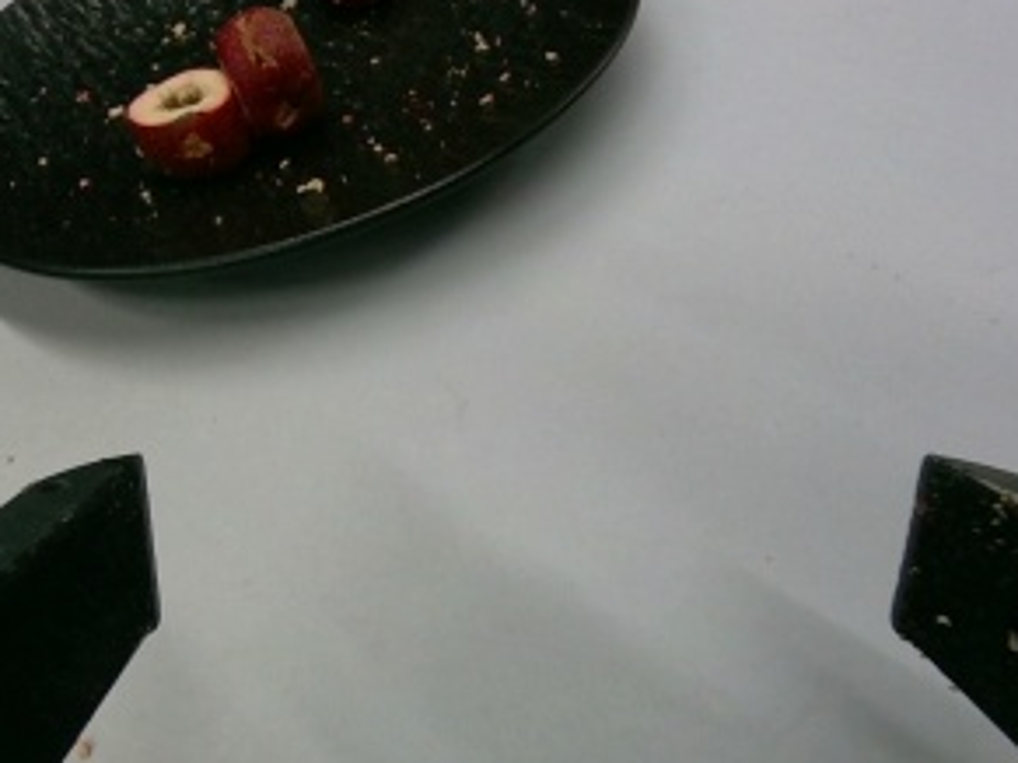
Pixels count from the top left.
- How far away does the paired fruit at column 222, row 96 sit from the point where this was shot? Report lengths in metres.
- 0.186 m
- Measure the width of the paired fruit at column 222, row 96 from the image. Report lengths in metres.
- 0.028 m
